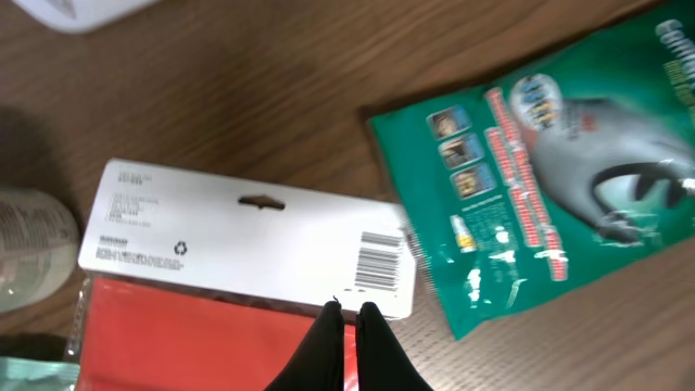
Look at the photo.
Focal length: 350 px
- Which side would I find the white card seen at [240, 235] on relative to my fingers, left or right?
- Left.
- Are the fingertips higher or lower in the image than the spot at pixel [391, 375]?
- Higher.
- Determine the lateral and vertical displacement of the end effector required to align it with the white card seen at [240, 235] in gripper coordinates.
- 6.8 centimetres to the left, 4.4 centimetres down.
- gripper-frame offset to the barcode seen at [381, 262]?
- 1.8 centimetres to the right, 6.0 centimetres down, 10.6 centimetres forward.
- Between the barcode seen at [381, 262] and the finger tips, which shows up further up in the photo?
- The barcode seen at [381, 262].
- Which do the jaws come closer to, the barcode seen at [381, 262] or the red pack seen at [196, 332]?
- The barcode.
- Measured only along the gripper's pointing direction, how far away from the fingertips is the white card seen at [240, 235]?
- Around 11.2 centimetres.
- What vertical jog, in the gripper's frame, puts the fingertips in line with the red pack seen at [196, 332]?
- 8.6 centimetres down.
